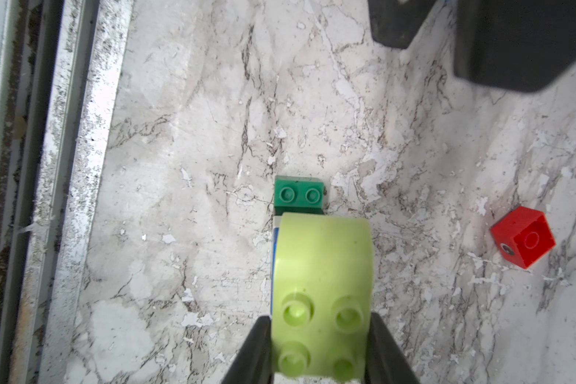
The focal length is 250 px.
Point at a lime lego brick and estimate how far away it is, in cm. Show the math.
Location: (322, 275)
Endpoints: (272, 293), (370, 302)
Apparent span = sqrt((370 - 272)^2 + (302 - 293)^2) = 98 px
Physical span ≈ 3.0 cm
Depth = focal length * physical span / apparent span = 250 * 3.0 / 98 = 7.7 cm
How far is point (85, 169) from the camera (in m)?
0.169
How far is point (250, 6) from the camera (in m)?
0.153
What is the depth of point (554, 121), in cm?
20.2
